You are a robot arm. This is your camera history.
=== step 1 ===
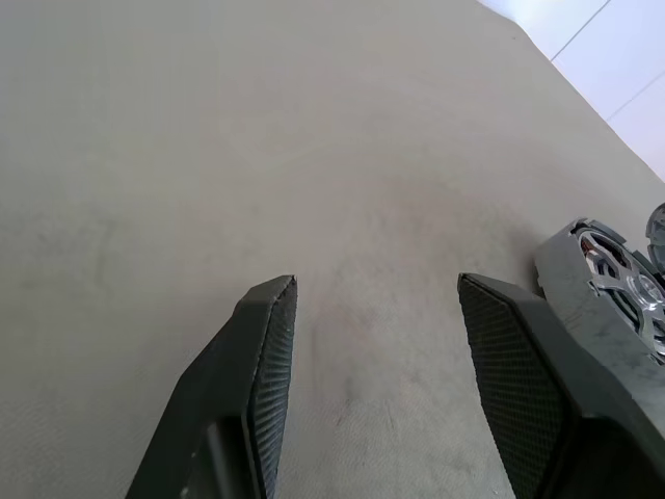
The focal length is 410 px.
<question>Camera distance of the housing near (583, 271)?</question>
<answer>16.4 cm</answer>
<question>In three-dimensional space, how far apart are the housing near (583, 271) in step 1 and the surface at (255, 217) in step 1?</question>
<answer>13.2 cm</answer>
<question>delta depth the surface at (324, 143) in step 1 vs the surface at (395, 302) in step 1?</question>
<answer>3.2 cm</answer>
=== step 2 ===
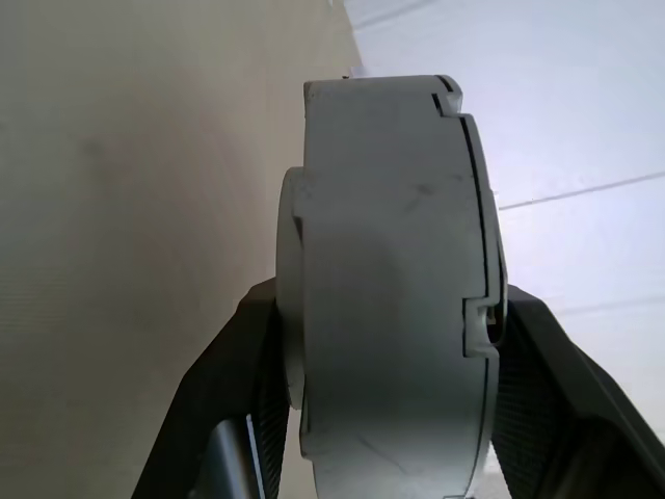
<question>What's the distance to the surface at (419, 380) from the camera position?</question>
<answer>6.4 cm</answer>
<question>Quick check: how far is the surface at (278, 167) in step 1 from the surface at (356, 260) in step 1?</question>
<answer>4.5 cm</answer>
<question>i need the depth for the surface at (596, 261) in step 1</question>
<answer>16.9 cm</answer>
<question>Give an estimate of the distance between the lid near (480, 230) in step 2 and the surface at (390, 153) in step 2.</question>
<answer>2.1 cm</answer>
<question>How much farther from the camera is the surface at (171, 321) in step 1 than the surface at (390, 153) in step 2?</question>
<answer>2.1 cm</answer>
